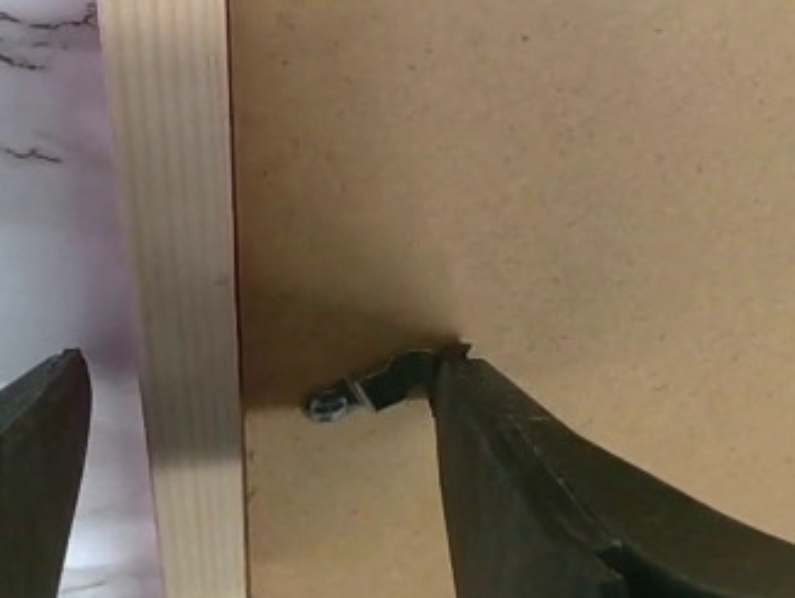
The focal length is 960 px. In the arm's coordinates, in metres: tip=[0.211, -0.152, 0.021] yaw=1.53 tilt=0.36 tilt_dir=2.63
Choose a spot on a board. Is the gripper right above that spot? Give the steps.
Board: pixel (618, 32)
Spot straight below the gripper: (265, 369)
Offset right in the image ≈ 0.051 m
Offset up in the image ≈ 0.051 m
Image right, in the arm's axes = (cos(yaw), sin(yaw)) = (cos(1.53), sin(1.53)) = (0.041, 0.999)
Image up, in the arm's axes = (-sin(yaw), cos(yaw)) = (-0.999, 0.041)
Move = offset right × image right + offset up × image up = 0.051 × (0.041, 0.999) + 0.051 × (-0.999, 0.041) = (-0.049, 0.053) m
New position = tip + move = (0.211, -0.152) + (-0.049, 0.053) = (0.162, -0.099) m
Length of the move = √((-0.049)² + 0.053²) = 0.072 m
Lined up (within 0.02 m)? 0.072 ≥ 0.02, so no
